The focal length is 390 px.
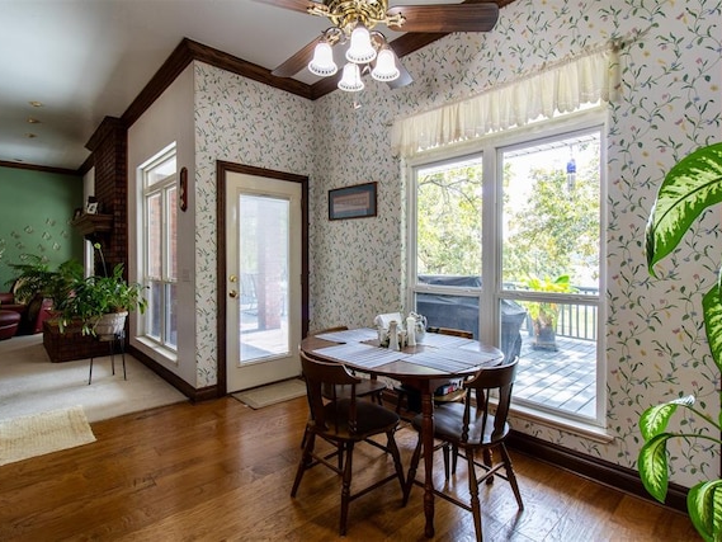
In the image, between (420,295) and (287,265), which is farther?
(287,265)

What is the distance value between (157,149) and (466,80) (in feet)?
10.1

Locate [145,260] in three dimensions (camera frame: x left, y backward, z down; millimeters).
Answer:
(2582, -4684, -121)

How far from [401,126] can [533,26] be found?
1082mm

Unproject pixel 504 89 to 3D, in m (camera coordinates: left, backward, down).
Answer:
(-0.90, -2.43, -1.14)

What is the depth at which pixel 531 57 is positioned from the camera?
2333 millimetres

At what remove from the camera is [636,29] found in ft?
6.37

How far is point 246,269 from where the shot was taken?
11.8 ft

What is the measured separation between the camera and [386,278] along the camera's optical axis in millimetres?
3288

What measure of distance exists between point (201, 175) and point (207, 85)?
75 centimetres

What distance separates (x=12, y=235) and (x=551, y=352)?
27.8ft

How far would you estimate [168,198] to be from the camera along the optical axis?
13.7 feet

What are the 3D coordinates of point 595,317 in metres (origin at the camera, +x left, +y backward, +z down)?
(-1.35, -2.20, 0.27)

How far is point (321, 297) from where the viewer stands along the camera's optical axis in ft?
13.0

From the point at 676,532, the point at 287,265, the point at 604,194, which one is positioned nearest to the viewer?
the point at 676,532

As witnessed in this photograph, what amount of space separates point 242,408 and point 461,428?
199 cm

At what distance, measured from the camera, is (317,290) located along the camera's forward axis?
400 cm

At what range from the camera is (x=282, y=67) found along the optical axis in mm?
2187

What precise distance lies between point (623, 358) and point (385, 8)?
6.86ft

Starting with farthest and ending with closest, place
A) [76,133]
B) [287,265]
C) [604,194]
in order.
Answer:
[76,133] > [287,265] > [604,194]

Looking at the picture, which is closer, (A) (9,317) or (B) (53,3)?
(B) (53,3)

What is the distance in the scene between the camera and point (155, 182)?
4.48 metres

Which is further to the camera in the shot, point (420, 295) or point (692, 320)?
point (420, 295)
